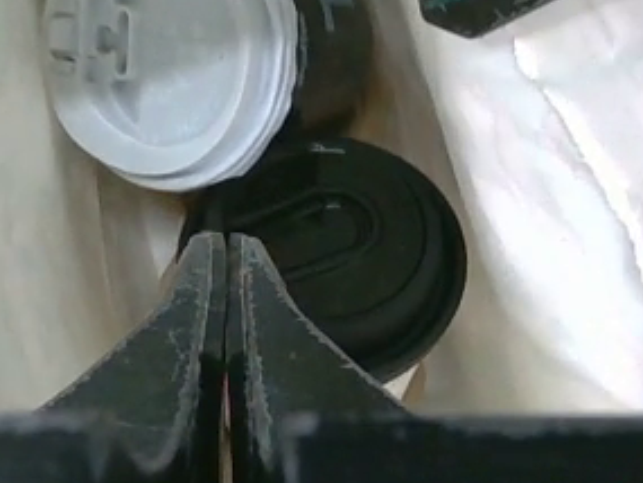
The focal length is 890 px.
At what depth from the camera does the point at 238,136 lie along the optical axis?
25.0 centimetres

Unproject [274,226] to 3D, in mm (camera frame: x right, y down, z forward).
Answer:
(-14, -5, 265)

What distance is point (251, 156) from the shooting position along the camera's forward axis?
0.25 metres

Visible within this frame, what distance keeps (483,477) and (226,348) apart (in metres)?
0.07

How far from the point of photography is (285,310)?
4.40 inches

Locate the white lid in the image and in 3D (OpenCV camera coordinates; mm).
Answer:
(165, 41), at (-46, -59, 252)

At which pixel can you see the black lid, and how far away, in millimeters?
(339,240), 262 millimeters

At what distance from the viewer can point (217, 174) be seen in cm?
25.4

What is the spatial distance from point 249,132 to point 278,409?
17.4 cm

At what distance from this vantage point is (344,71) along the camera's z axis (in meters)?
0.28

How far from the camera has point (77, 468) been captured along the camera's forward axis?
3.4 cm

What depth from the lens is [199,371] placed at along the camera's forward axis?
0.09 m

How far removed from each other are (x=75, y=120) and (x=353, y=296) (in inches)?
3.89

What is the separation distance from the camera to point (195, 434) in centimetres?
7.6

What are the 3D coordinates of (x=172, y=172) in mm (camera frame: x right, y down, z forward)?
(-43, -20, 253)
